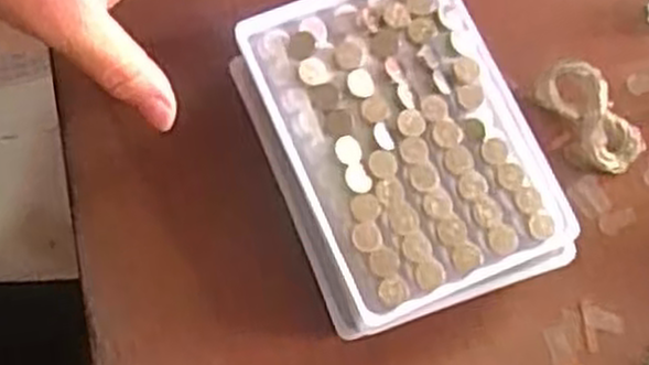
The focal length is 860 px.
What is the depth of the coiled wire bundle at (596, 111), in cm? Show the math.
Endpoints: (552, 66), (625, 173)
Actual size: about 5.7 cm
Size in pixels = sqrt((625 - 552)^2 + (173 - 66)^2) = 130 px
Distance from the camera = focal length * actual size / size in pixels = 860 * 5.7 / 130 = 37.7 cm
